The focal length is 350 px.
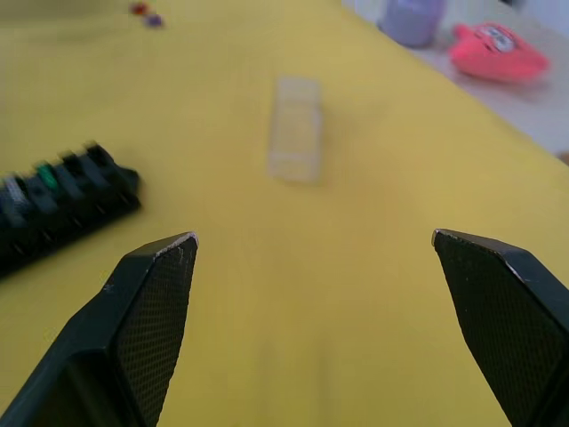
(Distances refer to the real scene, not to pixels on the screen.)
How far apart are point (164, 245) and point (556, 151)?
0.376 metres

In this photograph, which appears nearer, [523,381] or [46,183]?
[523,381]

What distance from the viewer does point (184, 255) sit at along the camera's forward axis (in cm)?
9.2

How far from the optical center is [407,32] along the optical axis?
444mm

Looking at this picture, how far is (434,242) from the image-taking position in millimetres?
106

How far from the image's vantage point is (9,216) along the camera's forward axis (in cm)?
18.5

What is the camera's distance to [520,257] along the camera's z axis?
0.072 metres

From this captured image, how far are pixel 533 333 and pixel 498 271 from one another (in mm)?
14

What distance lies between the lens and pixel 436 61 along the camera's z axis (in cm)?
42.6

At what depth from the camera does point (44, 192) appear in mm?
196

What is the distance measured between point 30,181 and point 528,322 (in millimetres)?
238

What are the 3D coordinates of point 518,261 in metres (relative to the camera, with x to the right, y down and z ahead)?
(0.047, 0.010, 0.071)

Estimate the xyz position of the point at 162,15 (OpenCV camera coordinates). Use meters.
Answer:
(-0.138, -0.216, 0.384)

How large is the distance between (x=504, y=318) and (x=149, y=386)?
0.234 ft

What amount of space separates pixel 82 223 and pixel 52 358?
174 mm

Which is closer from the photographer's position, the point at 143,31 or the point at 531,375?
the point at 531,375

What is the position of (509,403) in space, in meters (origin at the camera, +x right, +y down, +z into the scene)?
(0.044, 0.038, 0.069)

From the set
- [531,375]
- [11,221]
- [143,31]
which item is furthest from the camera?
[143,31]

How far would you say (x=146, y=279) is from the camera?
67 mm

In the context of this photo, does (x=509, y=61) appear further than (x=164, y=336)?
Yes

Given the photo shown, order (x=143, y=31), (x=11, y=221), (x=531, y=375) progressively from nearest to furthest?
1. (x=531, y=375)
2. (x=11, y=221)
3. (x=143, y=31)

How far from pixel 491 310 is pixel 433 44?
46.7cm

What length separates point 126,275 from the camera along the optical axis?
68 mm
